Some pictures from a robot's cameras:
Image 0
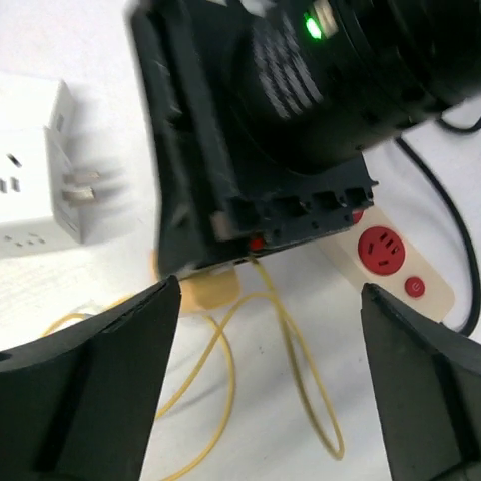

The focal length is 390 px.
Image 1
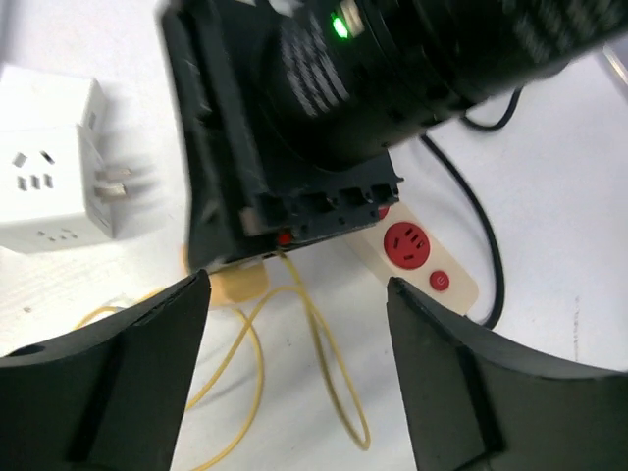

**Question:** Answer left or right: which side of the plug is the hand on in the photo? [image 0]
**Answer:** right

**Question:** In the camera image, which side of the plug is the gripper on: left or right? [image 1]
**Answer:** right

